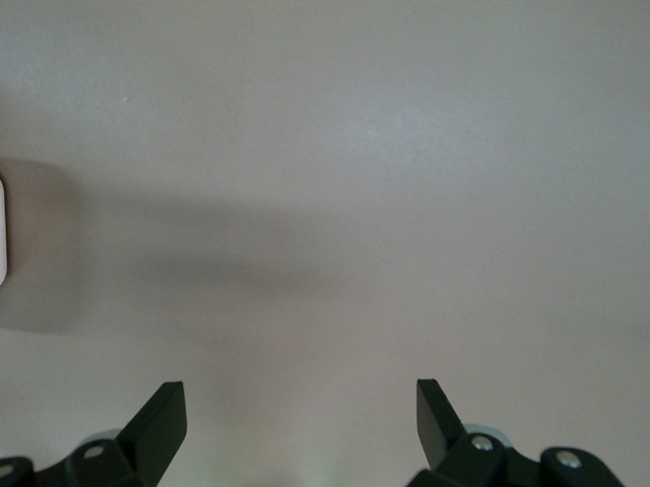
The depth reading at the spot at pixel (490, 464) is 9.6 cm.
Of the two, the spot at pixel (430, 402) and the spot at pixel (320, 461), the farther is the spot at pixel (320, 461).
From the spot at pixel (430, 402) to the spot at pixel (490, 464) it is 3.4 cm.
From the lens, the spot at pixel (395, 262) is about 55.0 cm away.
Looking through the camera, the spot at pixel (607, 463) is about 60.4 cm away.
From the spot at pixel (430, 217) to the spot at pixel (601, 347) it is 32.1 cm.
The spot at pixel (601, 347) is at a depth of 56.7 cm.
